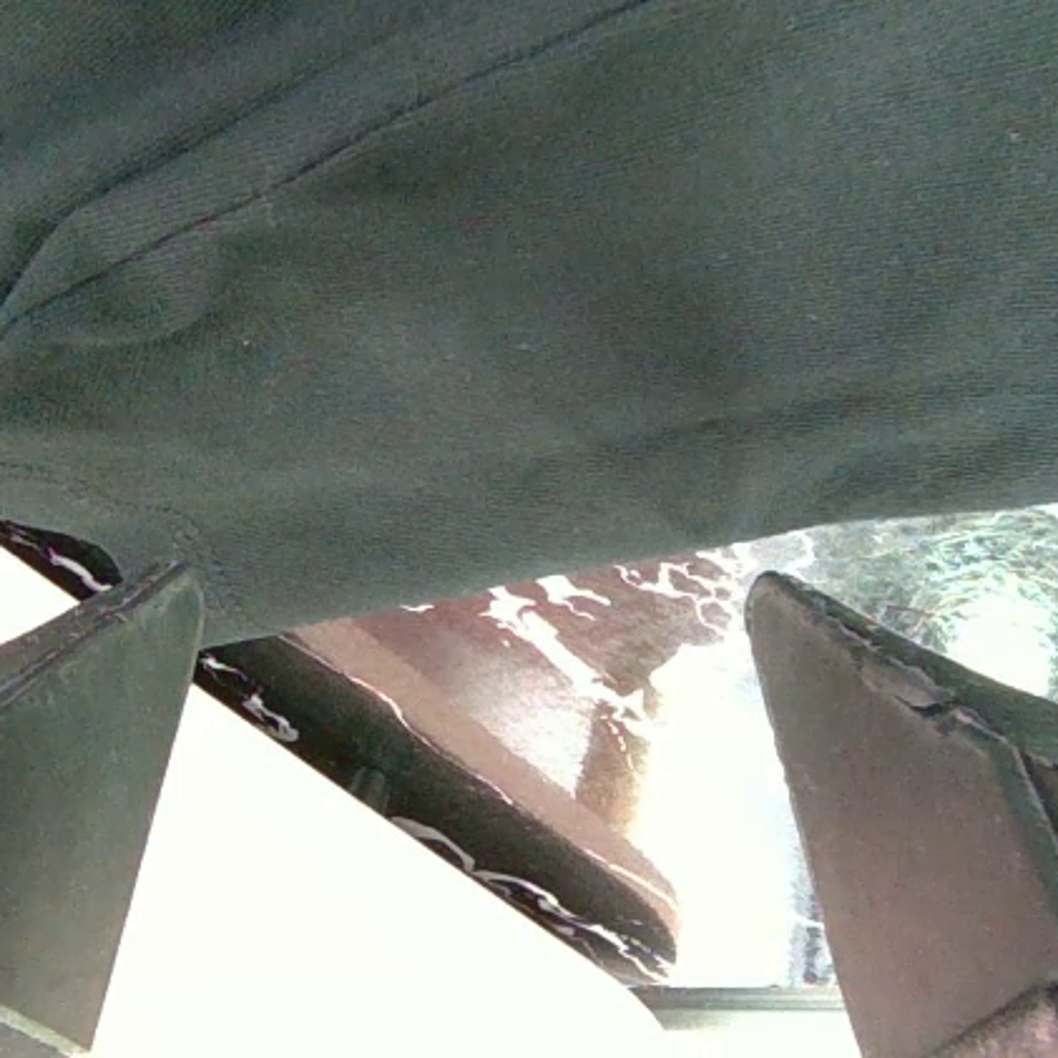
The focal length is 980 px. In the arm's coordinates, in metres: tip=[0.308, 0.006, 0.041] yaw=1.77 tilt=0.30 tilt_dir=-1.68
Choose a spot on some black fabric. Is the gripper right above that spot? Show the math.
Black fabric: at (395, 227)
Going straight down, the gripper lands at: (518, 478)
Error right in the picture ≈ -0.017 m
Error up in the picture ≈ 0.048 m
Picture right, in the arm's axes = (cos(yaw), sin(yaw)) = (cos(1.77), sin(1.77)) = (-0.198, 0.980)
Picture up, in the arm's axes = (-sin(yaw), cos(yaw)) = (-0.980, -0.198)
Move = error right × picture right + error up × picture up = -0.017 × (-0.198, 0.980) + 0.048 × (-0.980, -0.198) = (-0.044, -0.026) m
Target = tip + move = (0.308, 0.006) + (-0.044, -0.026) = (0.264, -0.020) m
Length of the move = √((-0.044)² + (-0.026)²) = 0.051 m
Lined up (within 0.02 m)? 0.051 ≥ 0.02, so no
